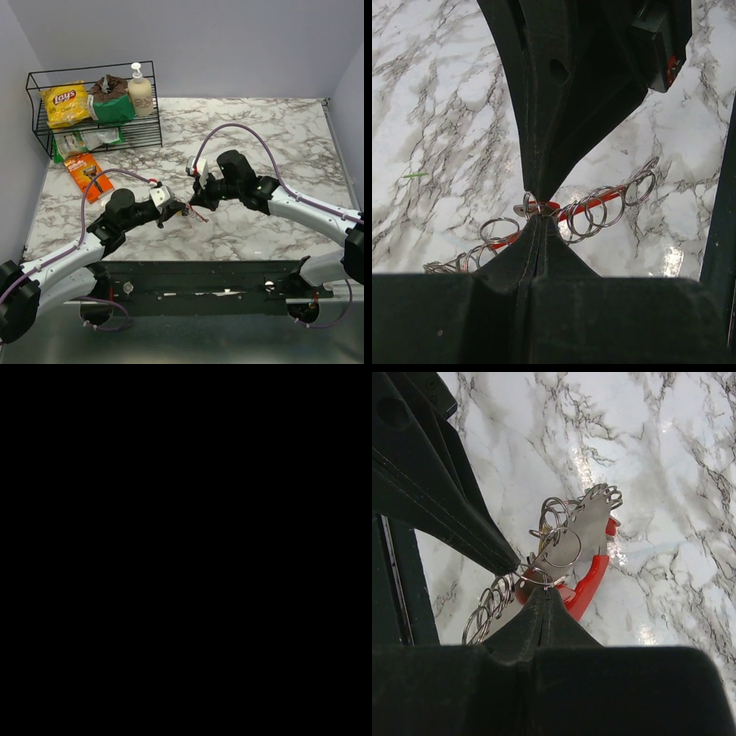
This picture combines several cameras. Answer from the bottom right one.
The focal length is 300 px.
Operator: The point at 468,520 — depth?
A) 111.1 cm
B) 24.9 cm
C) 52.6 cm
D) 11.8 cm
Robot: D)
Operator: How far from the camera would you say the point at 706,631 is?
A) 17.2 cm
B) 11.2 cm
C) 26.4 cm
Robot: C)
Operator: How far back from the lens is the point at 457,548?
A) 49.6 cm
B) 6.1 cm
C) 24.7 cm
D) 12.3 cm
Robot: D)
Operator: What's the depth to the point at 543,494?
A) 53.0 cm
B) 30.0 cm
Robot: B)
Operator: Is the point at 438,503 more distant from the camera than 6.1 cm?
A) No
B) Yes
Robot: B)
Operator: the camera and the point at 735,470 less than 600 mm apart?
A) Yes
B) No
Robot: A)
